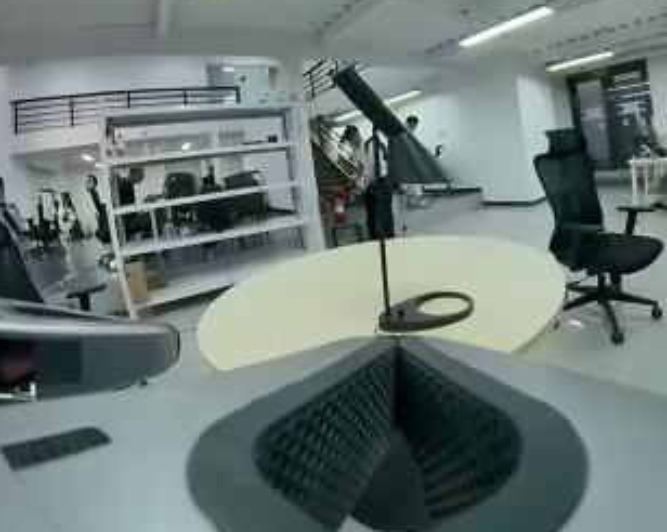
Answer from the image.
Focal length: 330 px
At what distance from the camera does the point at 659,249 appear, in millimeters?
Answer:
1336mm
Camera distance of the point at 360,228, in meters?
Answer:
4.534m
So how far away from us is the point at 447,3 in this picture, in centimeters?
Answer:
292.0cm
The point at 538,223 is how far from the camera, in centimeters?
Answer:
414.4cm
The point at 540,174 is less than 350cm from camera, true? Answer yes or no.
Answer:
yes
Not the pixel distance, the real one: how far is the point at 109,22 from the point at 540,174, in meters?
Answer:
4.212m
